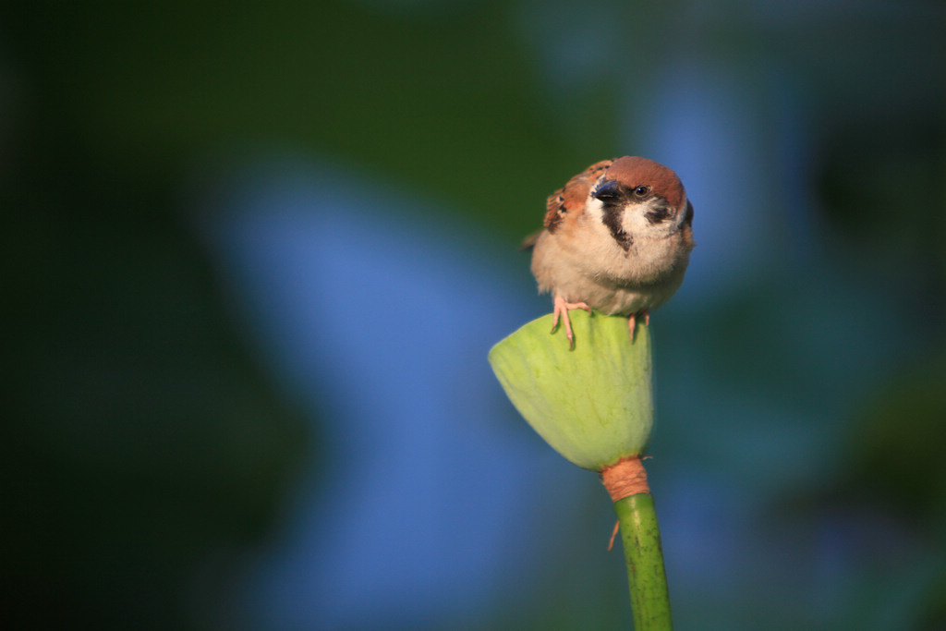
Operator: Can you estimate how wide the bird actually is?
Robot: Approx. 8 centimeters
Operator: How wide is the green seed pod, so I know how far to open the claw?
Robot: Approx. 7 centimeters
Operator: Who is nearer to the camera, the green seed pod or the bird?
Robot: The green seed pod
